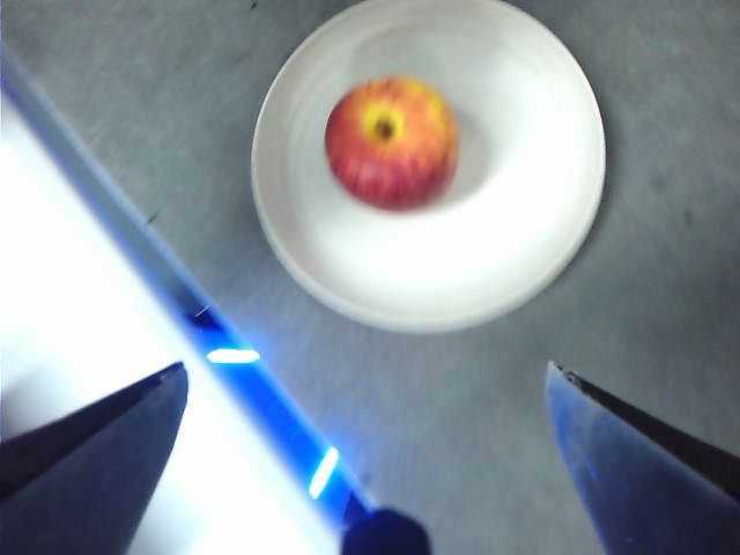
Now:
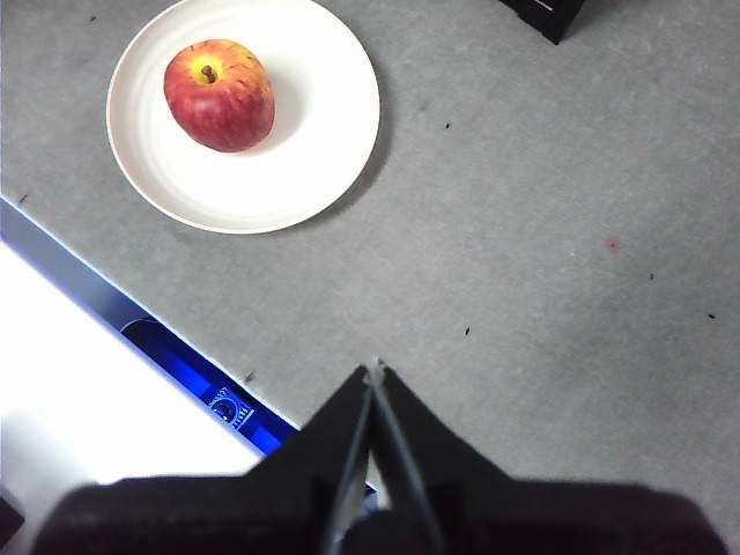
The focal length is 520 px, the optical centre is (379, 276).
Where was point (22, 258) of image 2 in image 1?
[143, 290]
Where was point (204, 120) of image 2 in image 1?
[368, 190]
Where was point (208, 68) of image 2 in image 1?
[385, 123]
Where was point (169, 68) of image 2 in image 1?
[336, 113]
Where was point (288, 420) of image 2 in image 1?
hidden
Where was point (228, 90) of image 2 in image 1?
[406, 157]
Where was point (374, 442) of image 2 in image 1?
on the gripper
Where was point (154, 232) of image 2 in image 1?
[285, 290]
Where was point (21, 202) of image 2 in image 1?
[149, 223]
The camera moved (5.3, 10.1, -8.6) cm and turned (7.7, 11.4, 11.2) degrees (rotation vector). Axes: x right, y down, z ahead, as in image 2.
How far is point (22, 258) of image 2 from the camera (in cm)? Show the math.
Match in image 1: (143, 290)
Lens distortion: small
With the camera's turn undone = (143, 290) rotated by (-7.7, -11.4, -11.2) degrees = (14, 430)
Shift in y = 430 - 258 = 172 px
Pixels from centre = 430 - 276 = 154 px
Depth = (focal length * move down - pixels from centre * move ahead) / shift = (520 * 10.1 - 154 * (-8.6)) / 172 = (5252 - (-1324.4)) / 172 = 6576.4 / 172 = 38.2 cm
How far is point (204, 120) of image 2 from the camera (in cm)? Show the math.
Match in image 1: (368, 190)
Lens distortion: small
With the camera's turn undone = (368, 190) rotated by (-7.7, -11.4, -11.2) degrees = (254, 273)
Shift in y = 273 - 120 = 153 px
Pixels from centre = 273 - 276 = -3 px
Depth = (focal length * move down - pixels from centre * move ahead) / shift = (520 * 10.1 - (-3) * (-8.6)) / 153 = (5252 - 25.8) / 153 = 5226.2 / 153 = 34.2 cm
